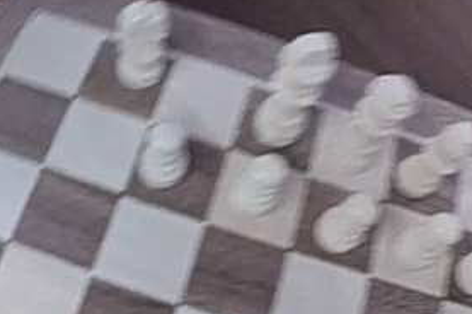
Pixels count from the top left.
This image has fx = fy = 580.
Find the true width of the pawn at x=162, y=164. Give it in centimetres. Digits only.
1.6
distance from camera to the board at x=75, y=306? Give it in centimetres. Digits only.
18.3
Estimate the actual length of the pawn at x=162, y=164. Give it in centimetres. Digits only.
2.4
